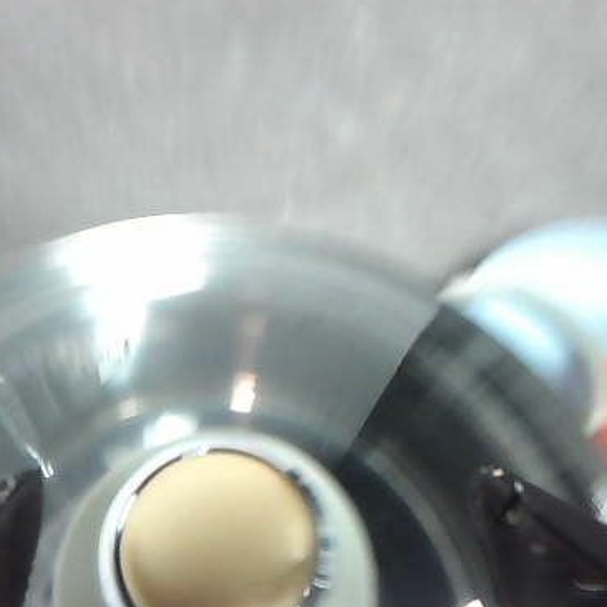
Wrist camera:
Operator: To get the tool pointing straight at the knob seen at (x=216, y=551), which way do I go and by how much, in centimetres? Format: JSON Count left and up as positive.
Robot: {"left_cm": 0.9, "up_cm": -2.1}
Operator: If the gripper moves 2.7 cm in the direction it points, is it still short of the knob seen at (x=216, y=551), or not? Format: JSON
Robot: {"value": false}
